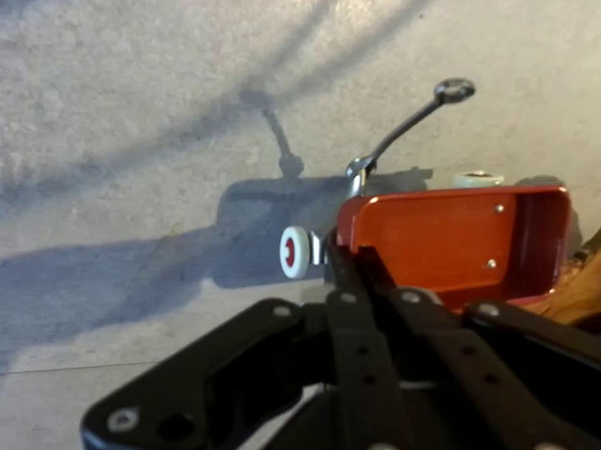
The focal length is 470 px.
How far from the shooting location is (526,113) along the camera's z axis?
250mm

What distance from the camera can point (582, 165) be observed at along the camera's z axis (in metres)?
0.28

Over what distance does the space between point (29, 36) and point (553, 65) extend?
0.24 meters

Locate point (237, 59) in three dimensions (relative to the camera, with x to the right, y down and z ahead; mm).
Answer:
(-25, -64, 182)

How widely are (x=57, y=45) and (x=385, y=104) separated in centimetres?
13.5

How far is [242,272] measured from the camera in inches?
8.60

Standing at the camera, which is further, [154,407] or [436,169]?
[436,169]

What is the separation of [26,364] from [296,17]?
0.596ft

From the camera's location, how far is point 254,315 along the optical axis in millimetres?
119

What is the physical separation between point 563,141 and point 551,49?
0.174 ft

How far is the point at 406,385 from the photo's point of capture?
0.330 feet

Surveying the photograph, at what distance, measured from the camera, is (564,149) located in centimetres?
27.0

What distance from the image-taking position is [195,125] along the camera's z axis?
0.607ft

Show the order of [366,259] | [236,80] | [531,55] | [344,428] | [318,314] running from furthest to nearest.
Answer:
[531,55], [236,80], [366,259], [318,314], [344,428]

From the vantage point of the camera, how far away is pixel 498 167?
257 millimetres

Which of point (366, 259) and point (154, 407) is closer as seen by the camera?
point (154, 407)

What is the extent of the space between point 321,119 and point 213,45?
55mm

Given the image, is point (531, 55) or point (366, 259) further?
point (531, 55)

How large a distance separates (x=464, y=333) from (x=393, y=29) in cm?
14.3

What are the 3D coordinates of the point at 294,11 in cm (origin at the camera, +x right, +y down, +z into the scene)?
(-0.3, -8.3, 18.5)

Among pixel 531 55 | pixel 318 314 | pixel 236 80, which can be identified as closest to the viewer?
pixel 318 314

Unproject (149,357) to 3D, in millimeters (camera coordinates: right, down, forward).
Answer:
(-71, 62, 215)

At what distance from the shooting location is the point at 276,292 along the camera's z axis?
9.04 inches
